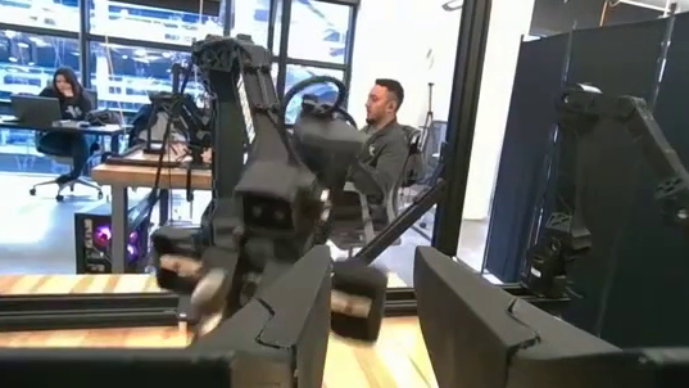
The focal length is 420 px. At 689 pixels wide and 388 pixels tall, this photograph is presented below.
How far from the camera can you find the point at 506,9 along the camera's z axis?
12.511 feet

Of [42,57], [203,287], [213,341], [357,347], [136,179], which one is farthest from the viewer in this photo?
[42,57]

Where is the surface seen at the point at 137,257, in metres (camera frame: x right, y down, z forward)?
(-1.046, 0.322, 2.076)

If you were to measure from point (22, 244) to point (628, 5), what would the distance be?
553.4 cm

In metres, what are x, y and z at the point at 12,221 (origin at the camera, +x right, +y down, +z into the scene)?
(-2.679, 0.223, 3.266)

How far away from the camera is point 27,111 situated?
3436 millimetres

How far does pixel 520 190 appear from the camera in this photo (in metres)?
2.889

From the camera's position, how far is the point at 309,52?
4.267 meters

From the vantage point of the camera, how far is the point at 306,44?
4245 mm

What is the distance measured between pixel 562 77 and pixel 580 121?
2.172 meters

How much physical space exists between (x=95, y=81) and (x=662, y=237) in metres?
4.511

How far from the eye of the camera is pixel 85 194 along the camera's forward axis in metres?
4.051

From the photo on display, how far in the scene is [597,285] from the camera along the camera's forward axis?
90.72 inches

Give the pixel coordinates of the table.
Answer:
[361,378]

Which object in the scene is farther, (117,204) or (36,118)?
(36,118)

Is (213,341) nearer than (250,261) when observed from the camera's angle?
Yes

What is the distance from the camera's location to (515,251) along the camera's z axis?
9.530 ft

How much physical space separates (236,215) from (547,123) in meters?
2.751
